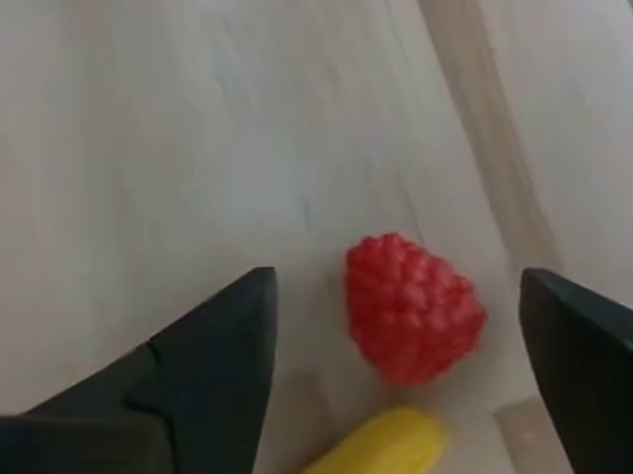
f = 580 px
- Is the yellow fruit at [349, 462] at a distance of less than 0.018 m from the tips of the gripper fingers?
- no
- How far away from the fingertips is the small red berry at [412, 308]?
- approx. 0.8 cm
